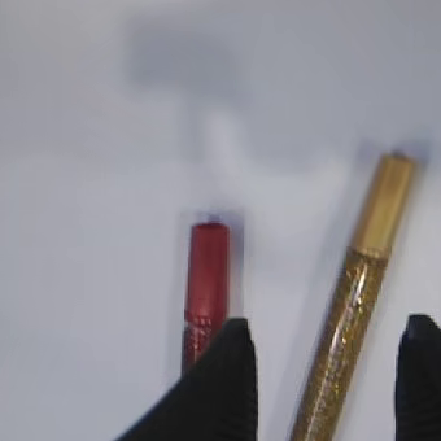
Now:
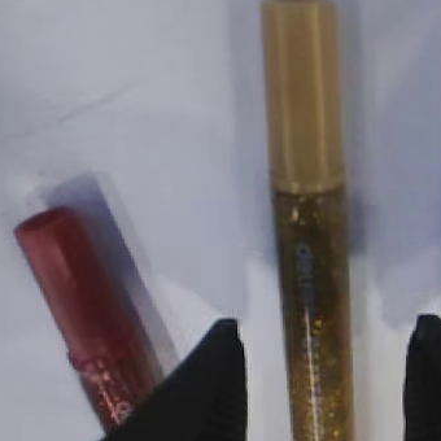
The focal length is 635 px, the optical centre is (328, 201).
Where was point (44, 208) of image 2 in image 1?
[206, 219]
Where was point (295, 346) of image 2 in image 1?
[325, 343]
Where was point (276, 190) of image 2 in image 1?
[352, 249]
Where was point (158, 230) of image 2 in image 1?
[267, 253]
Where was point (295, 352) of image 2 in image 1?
[324, 347]
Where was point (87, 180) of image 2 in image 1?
[239, 212]
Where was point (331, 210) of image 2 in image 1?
[378, 271]
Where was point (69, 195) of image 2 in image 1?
[225, 216]
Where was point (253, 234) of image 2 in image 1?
[321, 273]
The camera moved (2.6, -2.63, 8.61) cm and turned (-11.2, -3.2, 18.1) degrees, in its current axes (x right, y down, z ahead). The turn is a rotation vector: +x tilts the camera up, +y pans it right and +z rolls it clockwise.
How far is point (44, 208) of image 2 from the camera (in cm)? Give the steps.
Match in image 1: (206, 219)
Lens distortion: small
Corrected for the turn = (206, 219) rotated by (11.2, 3.2, -18.1) degrees = (233, 128)
Parallax in x = 233 - 44 = 189 px
Pixels from centre = 233 - 328 = -95 px
Depth = (focal length * move right - pixels from centre * move ahead) / parallax = (635 * 2.6 - (-95) * 8.61) / 189 = (1651 - (-817.95)) / 189 = 2468.95 / 189 = 13.1 cm
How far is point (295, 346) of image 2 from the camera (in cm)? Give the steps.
Match in image 1: (325, 343)
Lens distortion: small
Corrected for the turn = (325, 343) rotated by (11.2, 3.2, -18.1) degrees = (384, 207)
Parallax in y = 207 - 346 = -139 px
Pixels from centre = 207 - 201 = 6 px
Depth = (focal length * move down - pixels from centre * move ahead) / parallax = (635 * (-2.63) - 6 * 8.61) / (-139) = (-1670.05 - 51.66) / (-139) = -1721.71 / (-139) = 12.4 cm
